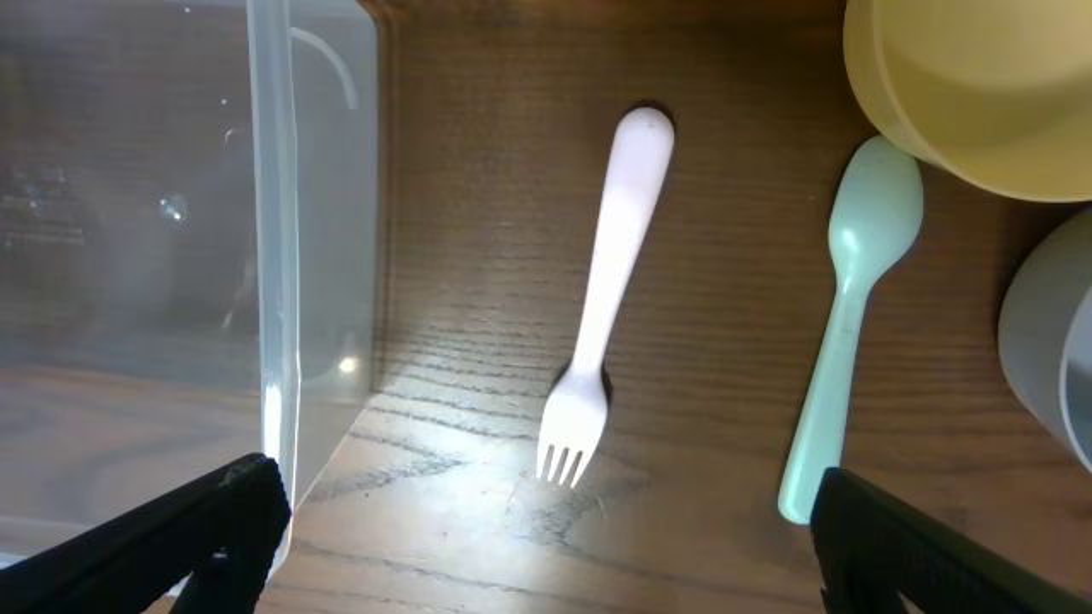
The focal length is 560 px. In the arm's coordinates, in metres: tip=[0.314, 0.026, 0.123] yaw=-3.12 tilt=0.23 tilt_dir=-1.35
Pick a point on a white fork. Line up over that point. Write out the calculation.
White fork: pixel (601, 292)
Where the gripper would land: (557, 324)
Error right in the image ≈ 0.017 m
Error up in the image ≈ 0.014 m
Image right, in the arm's axes = (cos(yaw), sin(yaw)) = (cos(-3.12), sin(-3.12)) = (-1.000, -0.022)
Image up, in the arm's axes = (-sin(yaw), cos(yaw)) = (0.022, -1.000)
Move = error right × image right + error up × image up = 0.017 × (-1.000, -0.022) + 0.014 × (0.022, -1.000) = (-0.017, -0.014) m
Target = tip + move = (0.314, 0.026) + (-0.017, -0.014) = (0.297, 0.012) m
Length of the move = √((-0.017)² + (-0.014)²) = 0.022 m
Lined up already (within 0.02 m)? 0.022 ≥ 0.02, so no
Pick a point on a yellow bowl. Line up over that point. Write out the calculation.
Yellow bowl: pixel (973, 86)
Where the gripper would land: (557, 324)
Error right in the image ≈ 0.148 m
Error up in the image ≈ 0.091 m
Image right, in the arm's axes = (cos(yaw), sin(yaw)) = (cos(-3.12), sin(-3.12)) = (-1.000, -0.022)
Image up, in the arm's axes = (-sin(yaw), cos(yaw)) = (0.022, -1.000)
Move = error right × image right + error up × image up = 0.148 × (-1.000, -0.022) + 0.091 × (0.022, -1.000) = (-0.146, -0.094) m
Target = tip + move = (0.314, 0.026) + (-0.146, -0.094) = (0.168, -0.068) m
Length of the move = √((-0.146)² + (-0.094)²) = 0.174 m
Lined up already (within 0.02 m)? 0.174 ≥ 0.02, so no
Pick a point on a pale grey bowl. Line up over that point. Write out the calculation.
Pale grey bowl: pixel (1055, 341)
Where the gripper would land: (557, 324)
Error right in the image ≈ 0.160 m
Error up in the image ≈ 0.007 m (measured parallel to the ground, though from here the point appears below the landing spot)
Image right, in the arm's axes = (cos(yaw), sin(yaw)) = (cos(-3.12), sin(-3.12)) = (-1.000, -0.022)
Image up, in the arm's axes = (-sin(yaw), cos(yaw)) = (0.022, -1.000)
Move = error right × image right + error up × image up = 0.160 × (-1.000, -0.022) + 0.007 × (0.022, -1.000) = (-0.160, -0.011) m
Target = tip + move = (0.314, 0.026) + (-0.160, -0.011) = (0.154, 0.015) m
Length of the move = √((-0.160)² + (-0.011)²) = 0.160 m
Lined up already (within 0.02 m)? 0.160 ≥ 0.02, so no
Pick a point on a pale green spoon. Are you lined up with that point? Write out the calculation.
Pale green spoon: pixel (848, 324)
Where the gripper would land: (557, 324)
Error right in the image ≈ 0.113 m
Error up in the image ≈ 0.003 m
Image right, in the arm's axes = (cos(yaw), sin(yaw)) = (cos(-3.12), sin(-3.12)) = (-1.000, -0.022)
Image up, in the arm's axes = (-sin(yaw), cos(yaw)) = (0.022, -1.000)
Move = error right × image right + error up × image up = 0.113 × (-1.000, -0.022) + 0.003 × (0.022, -1.000) = (-0.113, -0.005) m
Target = tip + move = (0.314, 0.026) + (-0.113, -0.005) = (0.201, 0.021) m
Length of the move = √((-0.113)² + (-0.005)²) = 0.113 m
Lined up (within 0.02 m)? 0.113 ≥ 0.02, so no
